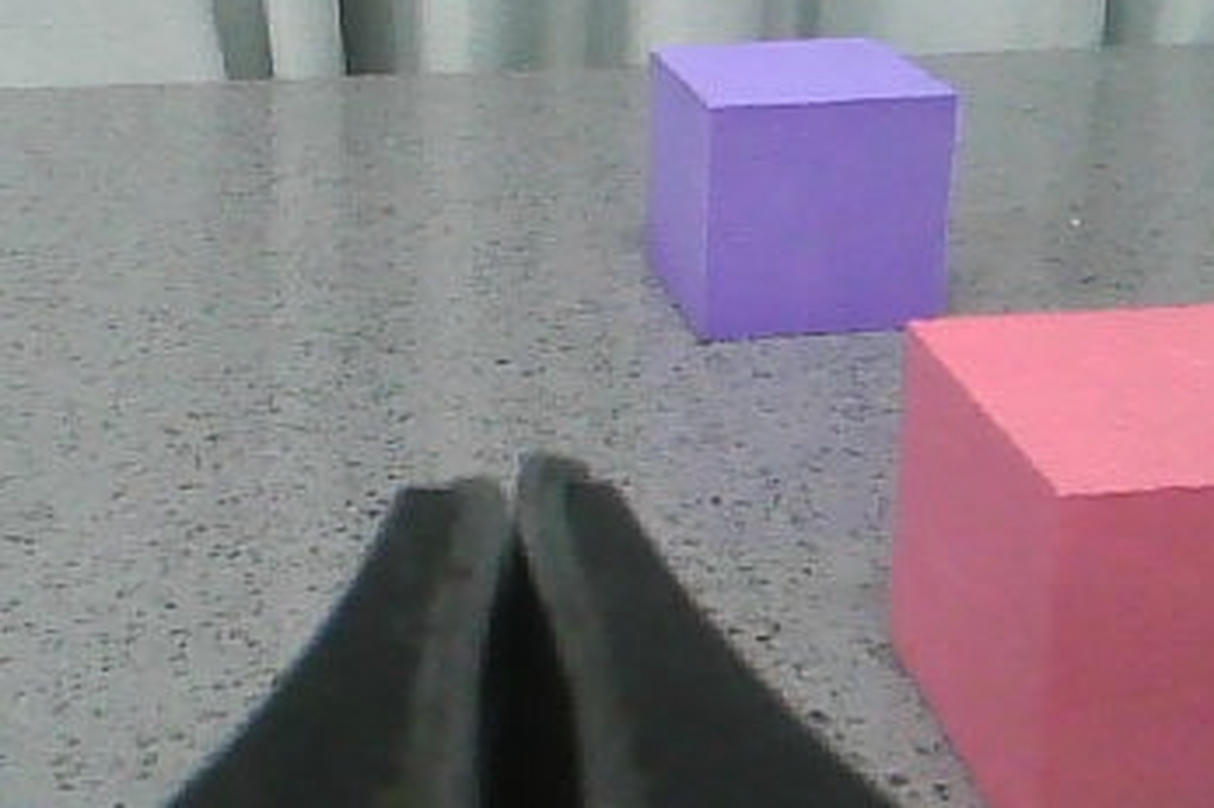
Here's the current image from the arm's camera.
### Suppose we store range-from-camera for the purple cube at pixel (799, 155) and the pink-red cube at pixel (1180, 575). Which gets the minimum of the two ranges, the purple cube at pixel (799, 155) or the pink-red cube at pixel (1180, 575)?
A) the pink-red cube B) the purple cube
A

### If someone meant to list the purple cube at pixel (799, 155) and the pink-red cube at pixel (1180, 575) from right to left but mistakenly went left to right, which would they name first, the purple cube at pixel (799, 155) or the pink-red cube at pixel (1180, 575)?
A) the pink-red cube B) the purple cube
B

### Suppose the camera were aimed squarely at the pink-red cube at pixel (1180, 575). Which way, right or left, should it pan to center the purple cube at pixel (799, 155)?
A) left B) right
A

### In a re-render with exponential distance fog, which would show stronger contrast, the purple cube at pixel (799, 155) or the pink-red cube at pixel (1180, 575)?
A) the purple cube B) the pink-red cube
B

